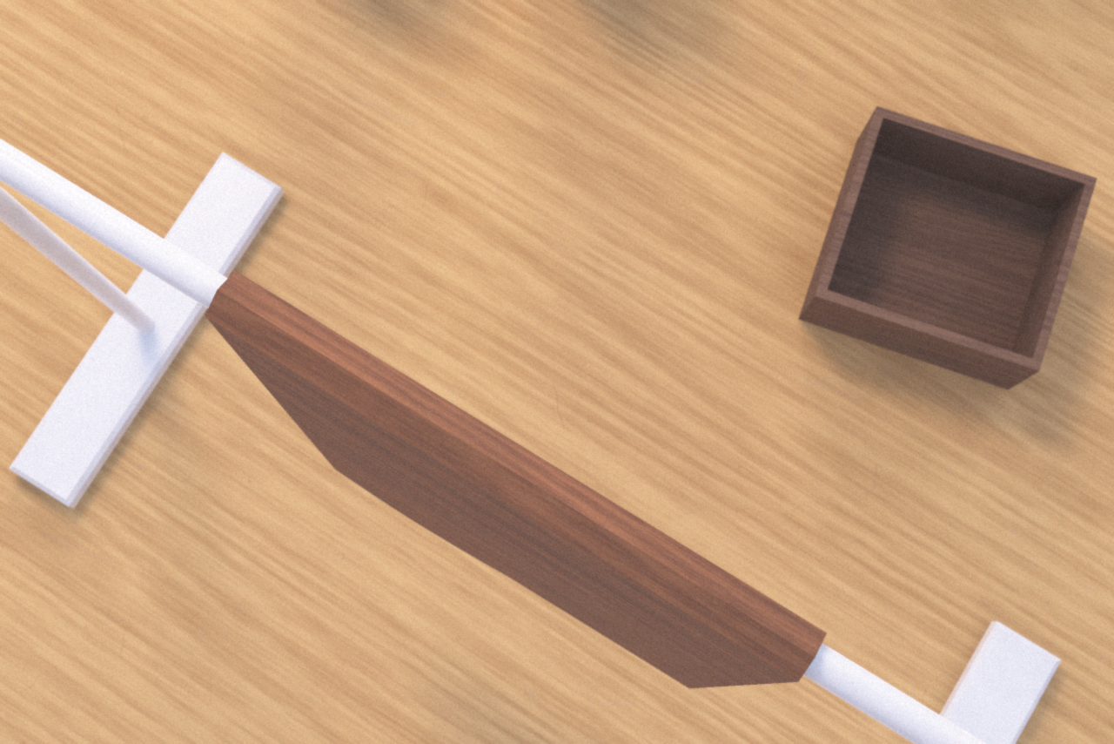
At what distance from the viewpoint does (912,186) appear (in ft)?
2.350

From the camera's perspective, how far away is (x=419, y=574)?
2.264ft

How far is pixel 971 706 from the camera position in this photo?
0.669 meters

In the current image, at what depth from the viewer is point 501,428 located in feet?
2.299

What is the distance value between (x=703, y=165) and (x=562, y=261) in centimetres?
7.5

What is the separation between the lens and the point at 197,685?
2.237 ft

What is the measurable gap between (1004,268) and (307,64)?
31.5 centimetres

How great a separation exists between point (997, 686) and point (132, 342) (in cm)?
38.3

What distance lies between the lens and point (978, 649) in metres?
0.679

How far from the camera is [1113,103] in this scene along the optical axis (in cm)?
72.6

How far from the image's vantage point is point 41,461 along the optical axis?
68.6cm

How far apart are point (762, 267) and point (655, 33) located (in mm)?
115

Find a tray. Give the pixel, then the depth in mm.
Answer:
[949,249], 712 mm

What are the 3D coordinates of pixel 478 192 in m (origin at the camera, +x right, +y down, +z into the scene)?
(-0.034, -0.077, 0.718)

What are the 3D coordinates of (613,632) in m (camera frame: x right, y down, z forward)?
(0.019, 0.086, 0.549)

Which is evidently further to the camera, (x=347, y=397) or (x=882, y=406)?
(x=882, y=406)

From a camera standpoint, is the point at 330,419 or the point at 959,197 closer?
the point at 330,419
